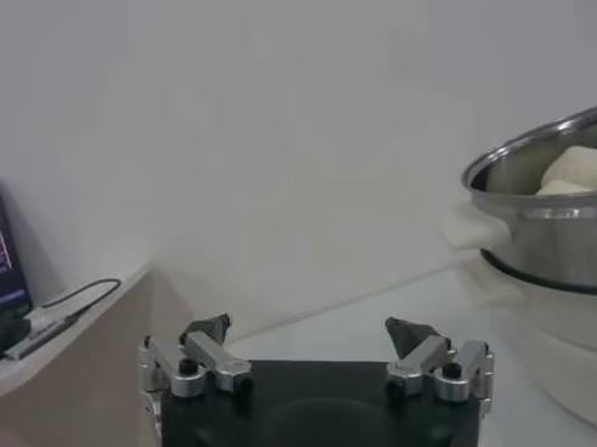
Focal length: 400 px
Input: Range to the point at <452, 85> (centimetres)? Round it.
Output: It's about 63 cm away.
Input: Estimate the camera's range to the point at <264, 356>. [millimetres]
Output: I'd estimate 658 mm.
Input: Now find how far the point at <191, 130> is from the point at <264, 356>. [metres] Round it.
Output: Roughly 0.39 m.
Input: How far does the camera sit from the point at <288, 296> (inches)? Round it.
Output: The point at <288, 296> sits about 29 in away.
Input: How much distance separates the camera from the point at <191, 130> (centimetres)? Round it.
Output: I'd estimate 66 cm.
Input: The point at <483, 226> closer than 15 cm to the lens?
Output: No.
